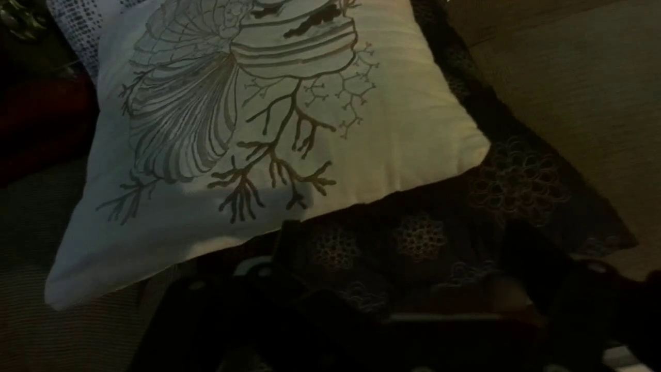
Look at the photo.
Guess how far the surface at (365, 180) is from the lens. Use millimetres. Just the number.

301

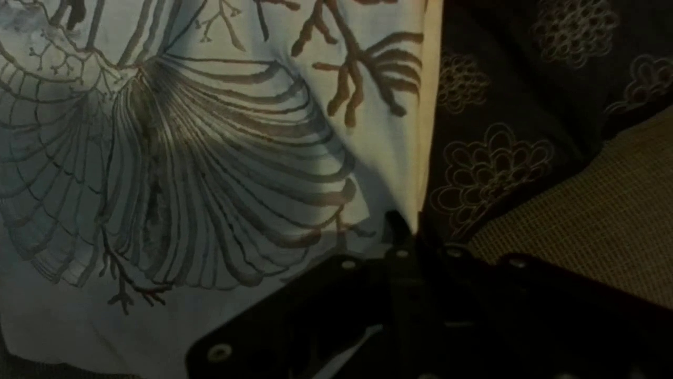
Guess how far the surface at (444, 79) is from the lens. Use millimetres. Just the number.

261

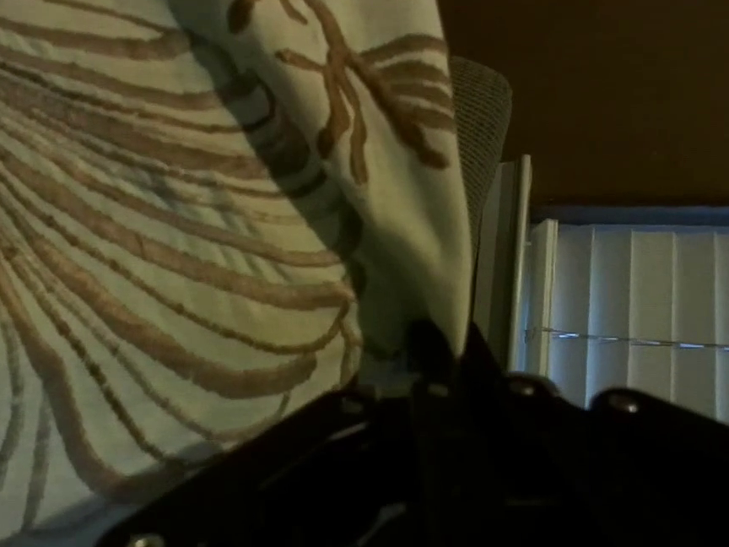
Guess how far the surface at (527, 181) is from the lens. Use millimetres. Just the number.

789

